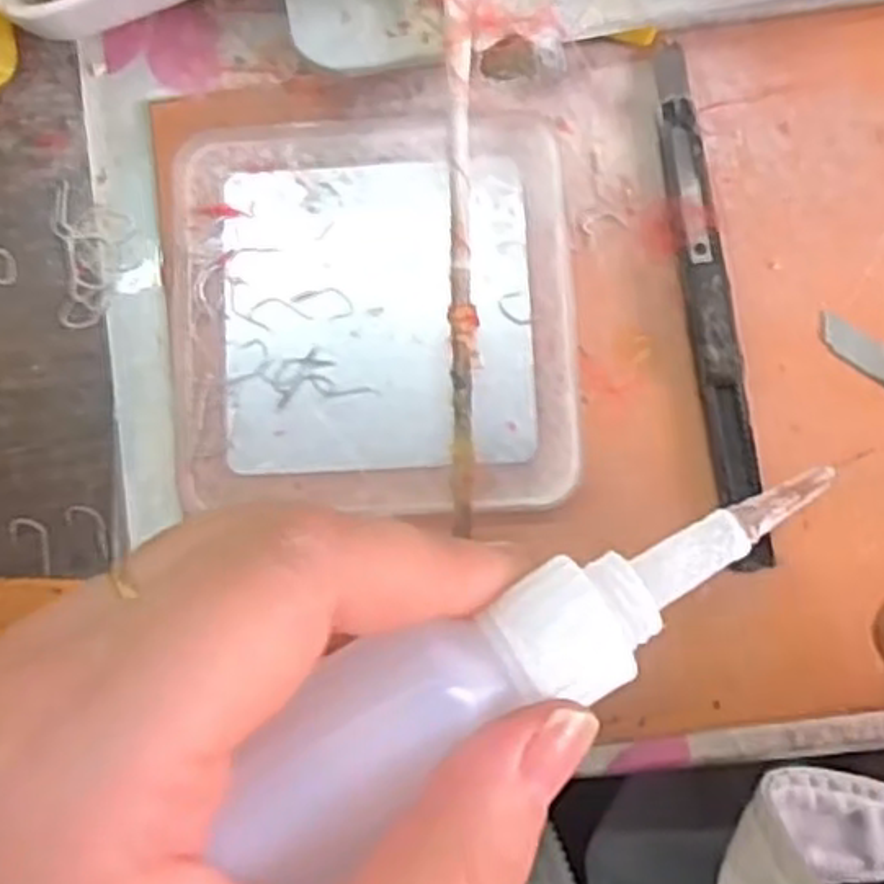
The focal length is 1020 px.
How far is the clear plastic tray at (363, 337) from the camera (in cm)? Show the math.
Edges: (169, 314), (576, 314)
True size across the view ≈ 11.1 cm
Size in the image = 576 - 169 = 407 px
Depth = focal length × true size / size in the image = 1020 × 11.1 / 407 = 27.8 cm
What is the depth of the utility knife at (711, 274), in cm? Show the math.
Edges: (664, 42), (741, 500)
True size across the view ≈ 12.5 cm
Size in the image = √((741 - 664)² + (500 - 42)²) = 464 px
Depth = focal length × true size / size in the image = 1020 × 12.5 / 464 = 27.5 cm
